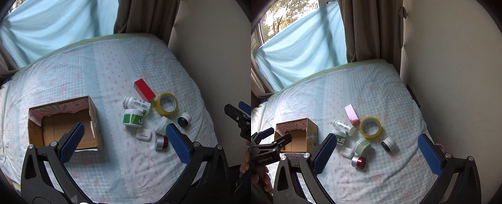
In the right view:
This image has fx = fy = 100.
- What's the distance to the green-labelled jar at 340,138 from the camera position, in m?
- 0.365 meters.
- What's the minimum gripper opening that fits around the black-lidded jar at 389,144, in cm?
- 5.1 centimeters.
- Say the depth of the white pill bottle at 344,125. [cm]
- 40.2 centimeters.
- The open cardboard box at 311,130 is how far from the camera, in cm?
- 37.2 centimeters.
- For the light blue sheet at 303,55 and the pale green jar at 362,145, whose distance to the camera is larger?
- The light blue sheet.
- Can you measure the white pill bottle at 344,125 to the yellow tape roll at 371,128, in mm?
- 122 millimeters.
